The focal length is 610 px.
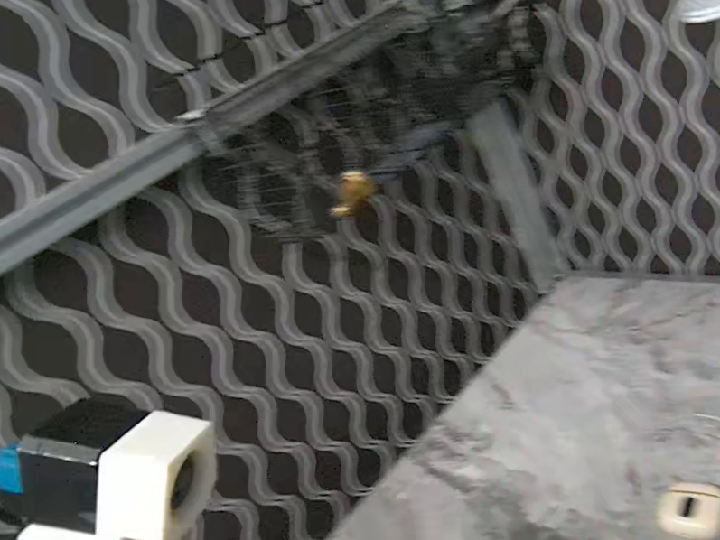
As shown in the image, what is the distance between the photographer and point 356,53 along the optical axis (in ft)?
2.429

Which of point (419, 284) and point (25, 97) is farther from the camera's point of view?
point (419, 284)

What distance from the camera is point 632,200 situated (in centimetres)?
75.5

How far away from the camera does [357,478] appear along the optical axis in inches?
30.31

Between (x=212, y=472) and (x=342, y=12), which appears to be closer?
(x=212, y=472)

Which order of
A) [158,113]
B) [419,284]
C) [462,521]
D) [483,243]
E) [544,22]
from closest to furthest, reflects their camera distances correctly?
[462,521] → [158,113] → [544,22] → [419,284] → [483,243]

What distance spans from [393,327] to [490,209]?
9.03 inches

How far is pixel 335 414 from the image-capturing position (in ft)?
2.477

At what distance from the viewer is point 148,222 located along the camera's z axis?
0.650 m

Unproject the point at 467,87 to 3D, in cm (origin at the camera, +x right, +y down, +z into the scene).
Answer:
(13.2, -20.1, 73.8)

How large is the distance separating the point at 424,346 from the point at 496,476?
24.7 cm

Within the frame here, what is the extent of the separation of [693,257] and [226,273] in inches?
22.02

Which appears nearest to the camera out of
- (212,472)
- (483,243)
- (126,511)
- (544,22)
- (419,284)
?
(126,511)

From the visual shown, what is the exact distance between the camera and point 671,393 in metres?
0.556

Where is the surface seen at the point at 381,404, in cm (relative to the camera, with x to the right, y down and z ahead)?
(3.1, 16.4, 79.0)

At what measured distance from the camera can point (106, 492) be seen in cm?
20.5

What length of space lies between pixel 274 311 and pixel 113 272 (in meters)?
0.154

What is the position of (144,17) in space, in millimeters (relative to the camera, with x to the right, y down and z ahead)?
(-180, -208, 651)

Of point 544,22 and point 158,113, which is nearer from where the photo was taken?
point 158,113

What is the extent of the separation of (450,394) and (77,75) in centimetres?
52.4

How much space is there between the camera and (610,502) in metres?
0.494

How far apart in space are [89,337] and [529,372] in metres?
0.454

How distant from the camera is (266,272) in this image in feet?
2.331
